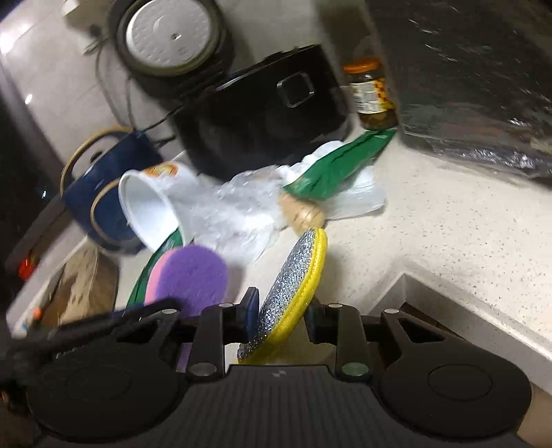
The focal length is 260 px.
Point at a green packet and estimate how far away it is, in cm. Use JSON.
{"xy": [321, 181], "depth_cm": 24.7}
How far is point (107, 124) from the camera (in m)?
0.476
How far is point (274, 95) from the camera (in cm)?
29.2
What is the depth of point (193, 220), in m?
0.306
